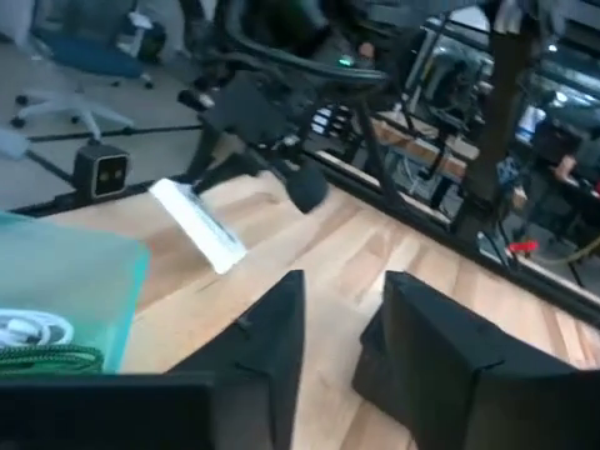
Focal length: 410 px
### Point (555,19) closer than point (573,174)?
yep

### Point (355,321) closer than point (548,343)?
yep

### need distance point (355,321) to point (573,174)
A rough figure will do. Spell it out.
three hundred ninety-seven centimetres

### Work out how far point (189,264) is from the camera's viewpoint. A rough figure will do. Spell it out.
forty centimetres

